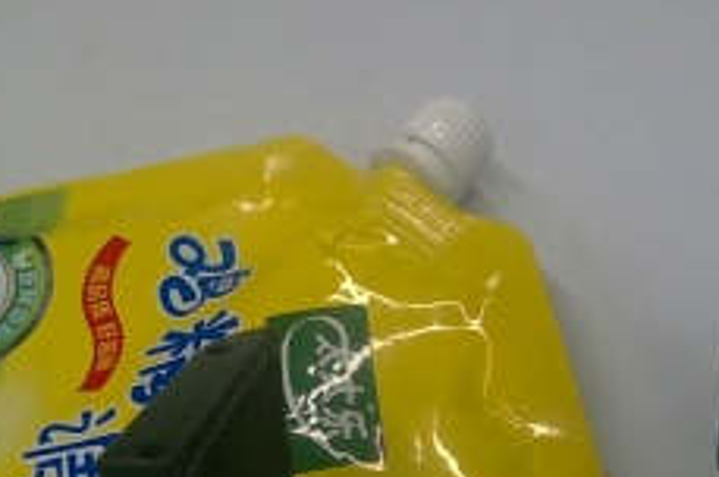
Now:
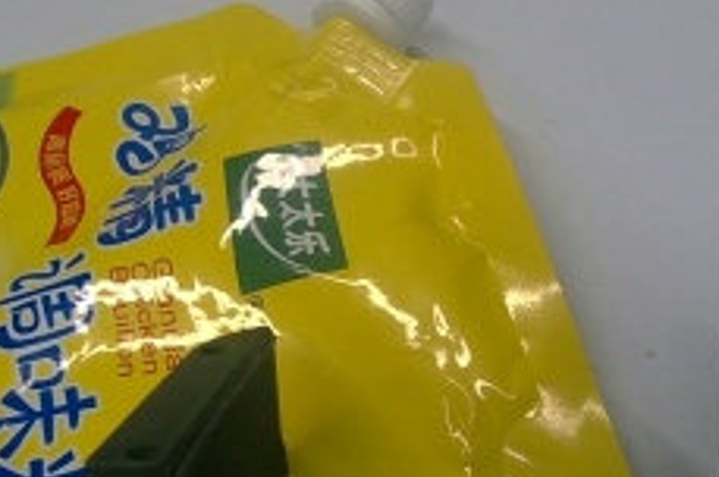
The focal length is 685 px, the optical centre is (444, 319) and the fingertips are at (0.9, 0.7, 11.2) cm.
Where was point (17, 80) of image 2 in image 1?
[68, 198]
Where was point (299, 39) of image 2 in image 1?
[353, 183]
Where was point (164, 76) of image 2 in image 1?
[214, 208]
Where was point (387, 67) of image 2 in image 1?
[440, 223]
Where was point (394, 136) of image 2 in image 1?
[443, 303]
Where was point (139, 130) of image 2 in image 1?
[184, 265]
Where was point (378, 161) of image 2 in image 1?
[425, 333]
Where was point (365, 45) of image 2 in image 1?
[420, 198]
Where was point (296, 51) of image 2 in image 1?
[349, 198]
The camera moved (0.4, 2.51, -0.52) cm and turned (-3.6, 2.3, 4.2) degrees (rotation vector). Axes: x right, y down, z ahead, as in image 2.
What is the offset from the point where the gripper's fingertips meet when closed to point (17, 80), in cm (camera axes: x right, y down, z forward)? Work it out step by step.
Same point in image 1: (68, 198)
Lens distortion: small
Without the rotation = (68, 198) rotated by (3.6, -2.3, -4.2) degrees = (17, 180)
Disparity in y = 180 - 80 = 100 px
Pixels from centre = 180 - 319 = -139 px
Depth = (focal length × move down - pixels from centre × move ahead) / disparity = (685 × 2.51 - (-139) × (-0.52)) / 100 = (1719.35 - 72.28) / 100 = 1647.07 / 100 = 16.5 cm
Right of the camera = (x - centre x) × depth / focal length = (17 - 444) × 16.5 / 685 = -10.3 cm
Down from the camera = (y - centre y) × depth / focal length = (80 - 319) × 16.5 / 685 = -5.8 cm
From the fingertips = (right, down, depth) - fingertips = (-10.3, -5.8, 16.5) - (0.9, 0.7, 11.2) = (-11.2, -6.5, 5.3) cm
Between the fingers? no
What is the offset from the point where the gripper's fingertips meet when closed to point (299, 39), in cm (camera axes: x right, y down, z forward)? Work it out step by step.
Same point in image 1: (353, 183)
Lens distortion: small
Without the rotation = (353, 183) rotated by (3.6, -2.3, -4.2) degrees = (312, 145)
Disparity in y = 145 - 39 = 106 px
Pixels from centre = 145 - 319 = -174 px
Depth = (focal length × move down - pixels from centre × move ahead) / disparity = (685 × 2.51 - (-174) × (-0.52)) / 106 = (1719.35 - 90.48) / 106 = 1628.87 / 106 = 15.4 cm
Right of the camera = (x - centre x) × depth / focal length = (299 - 444) × 15.4 / 685 = -3.3 cm
Down from the camera = (y - centre y) × depth / focal length = (39 - 319) × 15.4 / 685 = -6.3 cm
From the fingertips = (right, down, depth) - fingertips = (-3.3, -6.3, 15.4) - (0.9, 0.7, 11.2) = (-4.2, -7.0, 4.2) cm
Between the fingers? no
